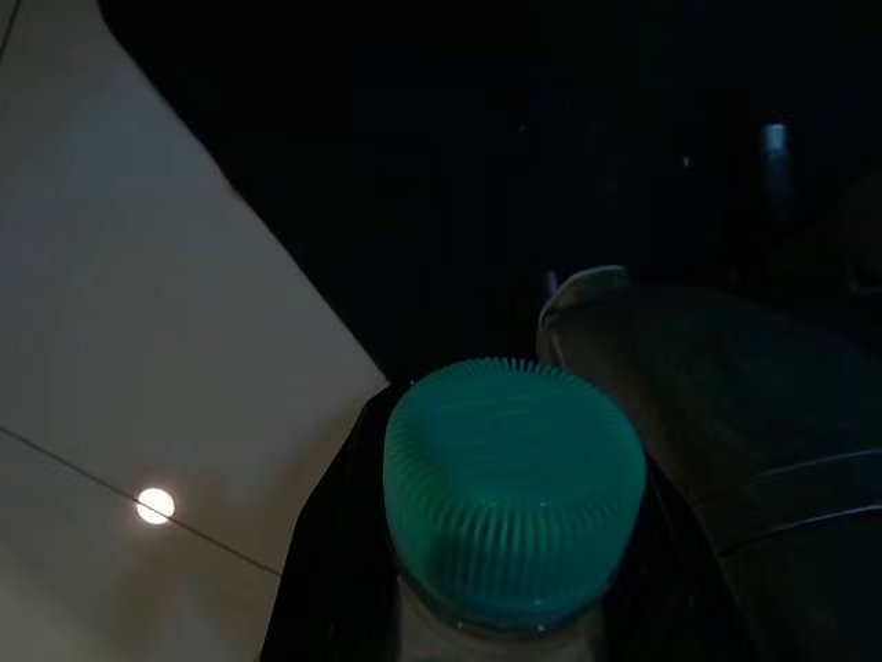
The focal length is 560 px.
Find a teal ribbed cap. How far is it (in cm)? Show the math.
Location: (516, 465)
Edges: (385, 484), (640, 500)
Size in pixels = sqrt((640 - 385)^2 + (500 - 484)^2) = 256 px
Actual size: about 3.1 cm
Depth = focal length * actual size / size in pixels = 560 * 3.1 / 256 = 6.8 cm
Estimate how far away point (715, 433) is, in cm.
12.9
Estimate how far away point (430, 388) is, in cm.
7.5
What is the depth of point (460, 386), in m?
0.075
